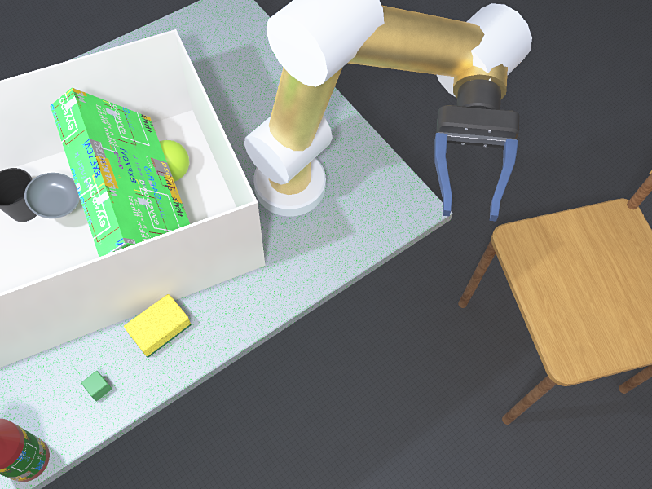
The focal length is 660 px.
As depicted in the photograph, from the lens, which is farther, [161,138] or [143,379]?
[161,138]

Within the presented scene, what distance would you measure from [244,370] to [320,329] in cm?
26.4

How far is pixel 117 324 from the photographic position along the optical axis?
1156mm

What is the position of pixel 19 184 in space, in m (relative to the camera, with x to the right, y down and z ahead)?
(-0.576, -0.112, 1.239)

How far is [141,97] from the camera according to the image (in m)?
1.289

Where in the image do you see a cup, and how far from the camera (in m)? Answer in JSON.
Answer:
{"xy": [15, 192], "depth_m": 1.250}

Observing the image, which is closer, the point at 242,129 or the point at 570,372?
the point at 242,129

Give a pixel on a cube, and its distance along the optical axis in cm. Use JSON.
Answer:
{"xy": [96, 385], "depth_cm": 107.2}

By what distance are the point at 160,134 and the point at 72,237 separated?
277 mm

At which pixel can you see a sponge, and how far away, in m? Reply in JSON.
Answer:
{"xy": [157, 325], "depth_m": 1.119}

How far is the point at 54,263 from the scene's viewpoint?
120.5cm

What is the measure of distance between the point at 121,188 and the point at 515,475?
140.2cm

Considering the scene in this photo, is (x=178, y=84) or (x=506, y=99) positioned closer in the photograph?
(x=178, y=84)

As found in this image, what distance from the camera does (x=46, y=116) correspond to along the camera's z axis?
122.9 cm

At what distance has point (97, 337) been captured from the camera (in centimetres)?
114.4

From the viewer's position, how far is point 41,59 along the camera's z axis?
2.552 metres

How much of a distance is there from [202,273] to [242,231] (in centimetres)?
12.3

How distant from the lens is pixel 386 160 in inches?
52.68

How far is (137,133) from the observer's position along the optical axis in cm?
117.8

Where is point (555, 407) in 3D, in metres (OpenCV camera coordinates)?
(0.684, 0.484, 1.968)

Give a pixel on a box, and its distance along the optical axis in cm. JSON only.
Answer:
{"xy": [117, 171], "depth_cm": 107.0}
